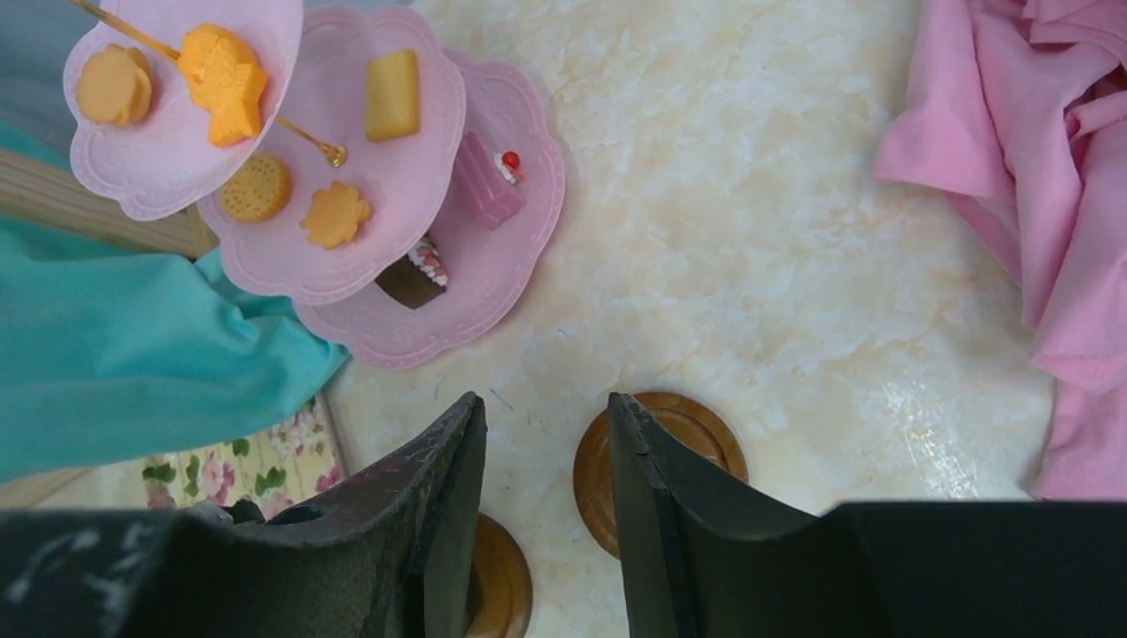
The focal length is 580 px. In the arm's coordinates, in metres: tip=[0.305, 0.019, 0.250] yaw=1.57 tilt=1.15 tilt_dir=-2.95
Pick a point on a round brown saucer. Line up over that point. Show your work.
Round brown saucer: at (690, 422)
Going straight down, the gripper lands at: (703, 439)
Error right in the picture ~ -0.006 m
Error up in the picture ~ 0.010 m
Picture right, in the arm's axes = (cos(yaw), sin(yaw)) = (cos(1.57), sin(1.57)) = (0.001, 1.000)
Picture up, in the arm's axes = (-sin(yaw), cos(yaw)) = (-1.000, 0.001)
Move = error right * picture right + error up * picture up = -0.006 * (0.001, 1.000) + 0.010 * (-1.000, 0.001) = (-0.010, -0.006) m
Goal = tip + move = (0.305, 0.019) + (-0.010, -0.006) = (0.295, 0.013) m
Length of the move = sqrt((-0.010)**2 + (-0.006)**2) = 0.012 m
Lined up to begin with (within 0.02 m)? 0.012 < 0.02, so yes
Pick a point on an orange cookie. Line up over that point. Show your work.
Orange cookie: at (338, 209)
Going straight down, the gripper lands at: (703, 439)
Error right in the picture ~ -0.191 m
Error up in the picture ~ 0.135 m
Picture right, in the arm's axes = (cos(yaw), sin(yaw)) = (cos(1.57), sin(1.57)) = (0.001, 1.000)
Picture up, in the arm's axes = (-sin(yaw), cos(yaw)) = (-1.000, 0.001)
Move = error right * picture right + error up * picture up = -0.191 * (0.001, 1.000) + 0.135 * (-1.000, 0.001) = (-0.135, -0.191) m
Goal = tip + move = (0.305, 0.019) + (-0.135, -0.191) = (0.170, -0.172) m
Length of the move = sqrt((-0.135)**2 + (-0.191)**2) = 0.234 m
Lined up to begin with (within 0.02 m)? 0.234 >= 0.02, so no
